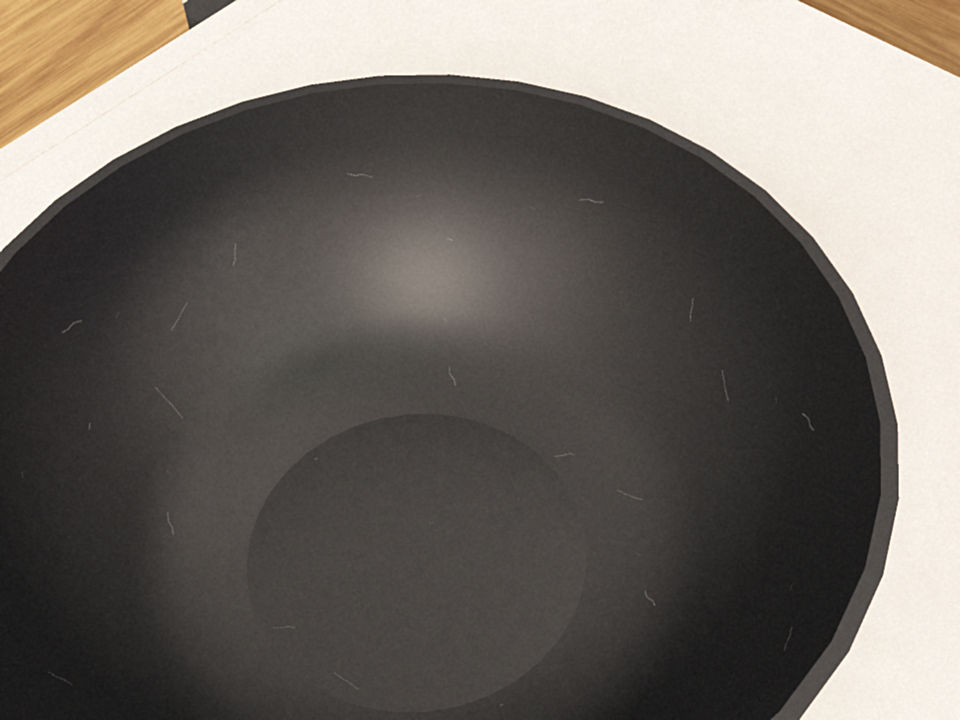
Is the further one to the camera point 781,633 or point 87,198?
point 87,198

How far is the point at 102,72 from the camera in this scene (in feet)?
3.525

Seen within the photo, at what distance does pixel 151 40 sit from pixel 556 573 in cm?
92.5

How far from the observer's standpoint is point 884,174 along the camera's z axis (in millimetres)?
354

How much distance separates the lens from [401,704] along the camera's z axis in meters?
0.261

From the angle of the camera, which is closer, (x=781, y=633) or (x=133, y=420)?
(x=781, y=633)

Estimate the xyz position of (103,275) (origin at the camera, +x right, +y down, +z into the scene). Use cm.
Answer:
(-7.9, -1.8, 28.0)

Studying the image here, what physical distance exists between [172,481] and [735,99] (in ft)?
0.626

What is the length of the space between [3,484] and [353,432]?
0.078 m

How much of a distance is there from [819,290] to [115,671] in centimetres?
15.1

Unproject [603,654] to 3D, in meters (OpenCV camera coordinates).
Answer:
(0.024, 0.058, 0.264)

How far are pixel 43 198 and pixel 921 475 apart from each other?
233mm

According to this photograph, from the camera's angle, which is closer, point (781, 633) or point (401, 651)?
point (781, 633)

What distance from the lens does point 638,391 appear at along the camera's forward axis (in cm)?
29.3

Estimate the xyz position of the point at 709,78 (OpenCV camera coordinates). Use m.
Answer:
(0.065, -0.080, 0.379)

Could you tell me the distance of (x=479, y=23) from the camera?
0.397 metres

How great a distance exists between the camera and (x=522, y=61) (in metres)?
0.386

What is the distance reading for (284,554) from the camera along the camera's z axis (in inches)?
11.10

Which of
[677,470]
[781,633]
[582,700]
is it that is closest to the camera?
[781,633]

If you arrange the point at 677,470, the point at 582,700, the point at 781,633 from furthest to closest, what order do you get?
the point at 677,470
the point at 582,700
the point at 781,633

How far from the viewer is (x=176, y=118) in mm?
374

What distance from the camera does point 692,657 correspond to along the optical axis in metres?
0.249
